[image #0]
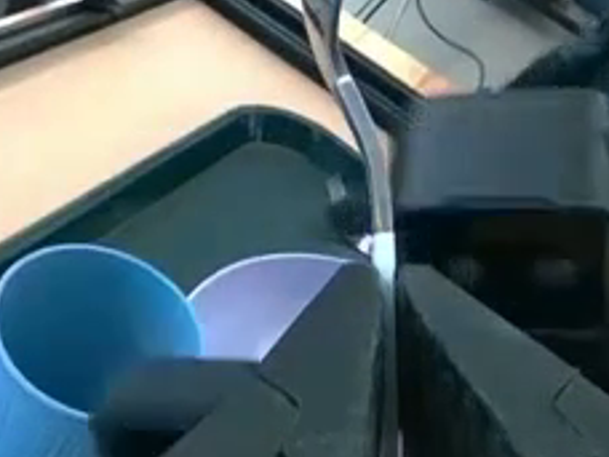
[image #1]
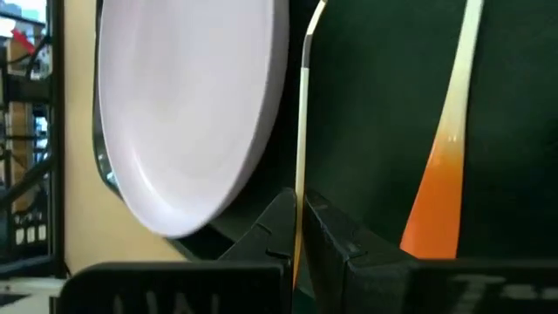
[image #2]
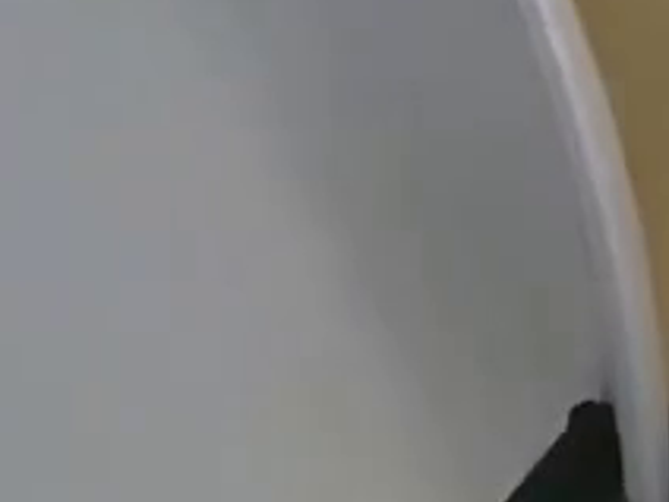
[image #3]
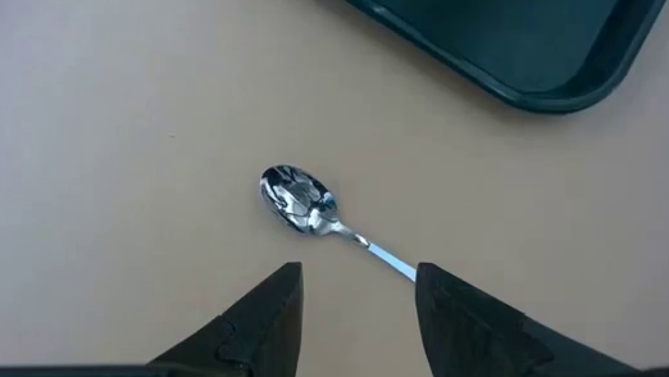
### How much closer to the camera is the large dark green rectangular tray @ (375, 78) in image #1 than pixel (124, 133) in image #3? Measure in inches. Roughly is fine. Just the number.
5

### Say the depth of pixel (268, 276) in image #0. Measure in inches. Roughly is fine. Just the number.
20

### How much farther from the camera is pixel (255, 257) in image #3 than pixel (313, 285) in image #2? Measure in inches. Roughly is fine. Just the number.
5

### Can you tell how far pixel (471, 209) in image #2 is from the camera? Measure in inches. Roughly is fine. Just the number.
4

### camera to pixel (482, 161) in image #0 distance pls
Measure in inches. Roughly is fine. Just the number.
8

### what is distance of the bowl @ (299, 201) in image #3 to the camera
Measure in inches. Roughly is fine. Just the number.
10

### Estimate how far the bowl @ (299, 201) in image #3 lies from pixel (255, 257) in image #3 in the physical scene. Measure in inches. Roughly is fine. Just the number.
2

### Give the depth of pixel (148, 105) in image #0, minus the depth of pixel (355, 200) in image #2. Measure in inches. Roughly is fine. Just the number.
22

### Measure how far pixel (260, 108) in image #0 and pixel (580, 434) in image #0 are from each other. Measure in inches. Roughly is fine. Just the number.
26

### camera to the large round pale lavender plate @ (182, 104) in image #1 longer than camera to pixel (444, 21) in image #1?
yes

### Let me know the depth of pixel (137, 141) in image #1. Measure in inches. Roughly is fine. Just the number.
11

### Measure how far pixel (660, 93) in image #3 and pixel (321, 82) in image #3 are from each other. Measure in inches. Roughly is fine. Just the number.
11

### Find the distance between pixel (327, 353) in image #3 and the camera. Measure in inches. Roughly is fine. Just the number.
10

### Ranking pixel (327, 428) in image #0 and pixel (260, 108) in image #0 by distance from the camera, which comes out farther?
pixel (260, 108) in image #0

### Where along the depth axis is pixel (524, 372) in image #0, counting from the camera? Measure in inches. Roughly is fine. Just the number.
3

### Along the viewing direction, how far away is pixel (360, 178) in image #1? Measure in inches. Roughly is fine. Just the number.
5

